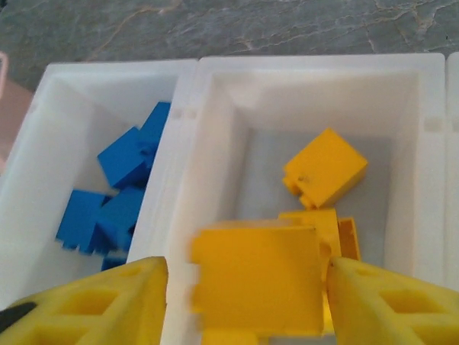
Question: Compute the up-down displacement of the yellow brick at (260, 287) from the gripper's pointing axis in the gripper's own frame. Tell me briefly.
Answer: Jog 0.7 centimeters down.

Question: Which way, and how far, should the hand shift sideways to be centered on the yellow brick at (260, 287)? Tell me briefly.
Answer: 0.4 centimeters right, roughly.

